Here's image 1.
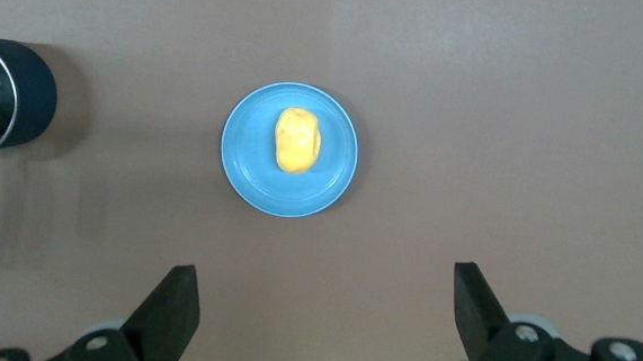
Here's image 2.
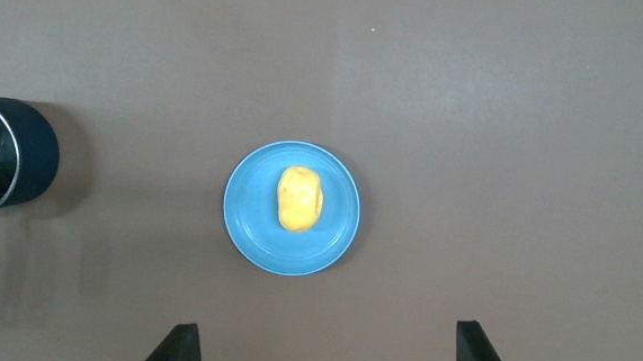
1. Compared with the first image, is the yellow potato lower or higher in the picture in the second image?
Lower.
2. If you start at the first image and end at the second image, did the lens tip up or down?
Up.
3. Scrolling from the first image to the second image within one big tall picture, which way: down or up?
Up.
